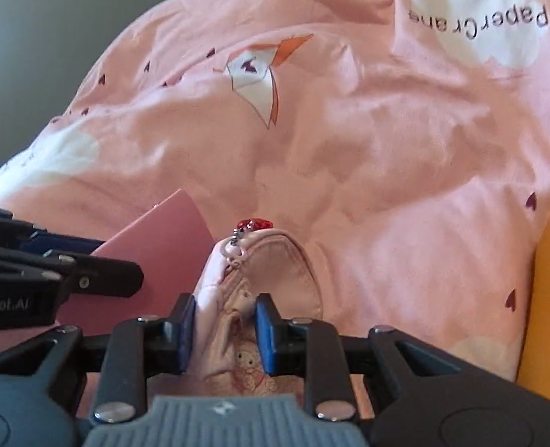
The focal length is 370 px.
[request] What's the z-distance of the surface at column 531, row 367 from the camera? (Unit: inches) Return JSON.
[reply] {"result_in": 6.7}
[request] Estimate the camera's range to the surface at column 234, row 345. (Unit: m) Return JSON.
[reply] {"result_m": 0.127}
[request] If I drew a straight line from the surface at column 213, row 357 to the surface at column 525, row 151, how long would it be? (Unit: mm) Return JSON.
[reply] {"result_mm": 310}
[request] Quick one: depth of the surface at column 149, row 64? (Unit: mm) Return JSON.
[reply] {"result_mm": 433}
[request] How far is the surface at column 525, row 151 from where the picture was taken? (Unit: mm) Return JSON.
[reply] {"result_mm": 279}
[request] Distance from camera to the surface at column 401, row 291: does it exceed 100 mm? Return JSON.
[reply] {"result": true}
